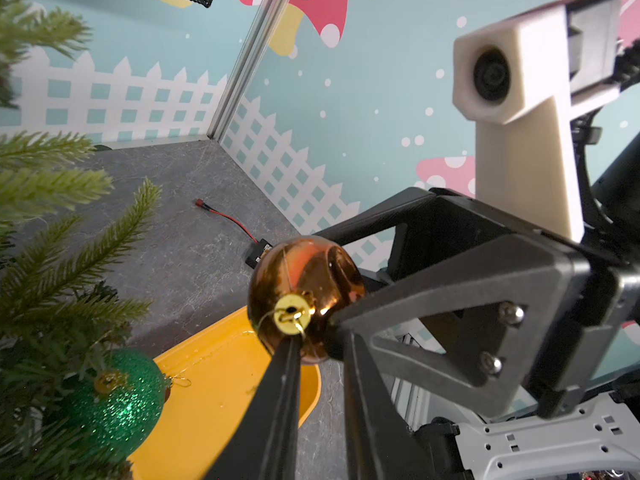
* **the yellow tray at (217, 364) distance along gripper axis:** 219 mm
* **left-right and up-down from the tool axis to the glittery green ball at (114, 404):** left by 106 mm, then down by 61 mm
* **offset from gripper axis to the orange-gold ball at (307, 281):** left by 4 mm, then up by 23 mm
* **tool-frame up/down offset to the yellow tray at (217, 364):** down by 278 mm
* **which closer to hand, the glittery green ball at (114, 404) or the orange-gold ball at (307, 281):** the orange-gold ball
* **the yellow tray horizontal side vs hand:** left
